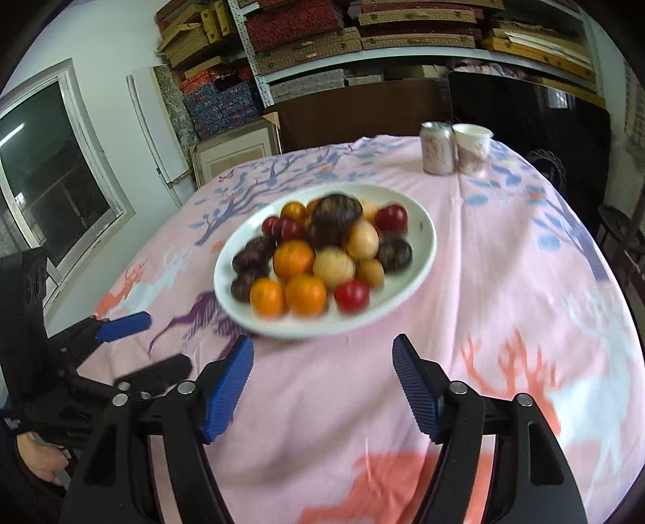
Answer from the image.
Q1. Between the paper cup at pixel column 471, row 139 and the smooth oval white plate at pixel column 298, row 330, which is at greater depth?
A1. The paper cup.

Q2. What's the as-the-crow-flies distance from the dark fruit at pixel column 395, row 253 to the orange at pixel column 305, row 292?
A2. 0.095 meters.

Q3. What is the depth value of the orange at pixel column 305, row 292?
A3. 0.214 meters.

